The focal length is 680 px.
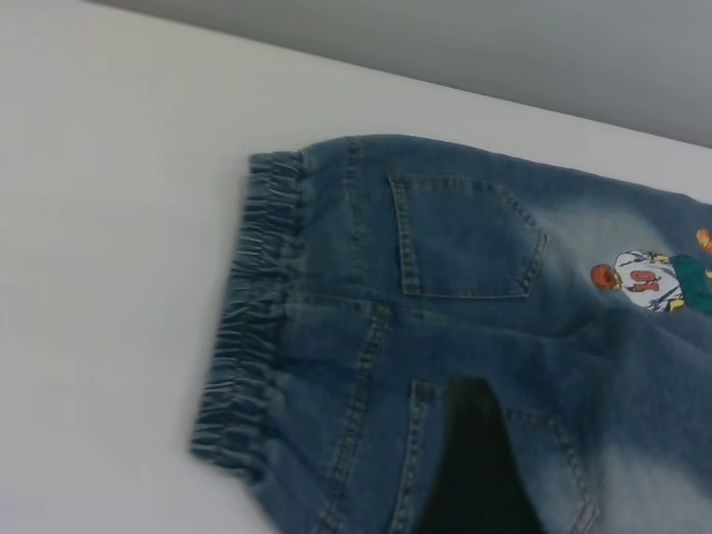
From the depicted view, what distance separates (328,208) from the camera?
1.755 ft

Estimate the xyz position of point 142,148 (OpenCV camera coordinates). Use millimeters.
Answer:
(-171, -99, 534)

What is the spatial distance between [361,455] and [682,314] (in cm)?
32.4

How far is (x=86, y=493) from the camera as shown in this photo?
392 mm

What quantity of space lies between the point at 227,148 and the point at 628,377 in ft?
1.185

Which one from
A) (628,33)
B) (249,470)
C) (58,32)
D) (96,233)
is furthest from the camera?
(628,33)

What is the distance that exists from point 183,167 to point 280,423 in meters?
0.223

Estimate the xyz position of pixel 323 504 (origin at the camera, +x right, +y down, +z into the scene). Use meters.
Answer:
(-0.024, 0.142, 0.423)

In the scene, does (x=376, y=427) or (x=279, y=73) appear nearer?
(x=376, y=427)

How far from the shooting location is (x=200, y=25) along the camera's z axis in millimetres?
671

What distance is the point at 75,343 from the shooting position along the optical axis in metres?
0.435

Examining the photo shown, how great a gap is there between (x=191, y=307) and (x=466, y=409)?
385 millimetres

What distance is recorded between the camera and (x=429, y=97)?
680 mm

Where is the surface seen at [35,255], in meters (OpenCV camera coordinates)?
(-0.218, -0.013, 0.459)

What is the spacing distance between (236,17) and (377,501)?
1.554 ft

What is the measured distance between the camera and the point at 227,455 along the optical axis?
1.360ft

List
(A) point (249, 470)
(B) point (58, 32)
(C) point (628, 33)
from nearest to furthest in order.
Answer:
(A) point (249, 470) → (B) point (58, 32) → (C) point (628, 33)

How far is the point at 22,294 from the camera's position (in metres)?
0.442

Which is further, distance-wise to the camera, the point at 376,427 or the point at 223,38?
the point at 223,38

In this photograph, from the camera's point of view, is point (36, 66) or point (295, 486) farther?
point (36, 66)

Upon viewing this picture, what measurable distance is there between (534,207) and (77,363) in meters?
0.402

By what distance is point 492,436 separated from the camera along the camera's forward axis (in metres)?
0.103

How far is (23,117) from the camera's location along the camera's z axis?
0.516m
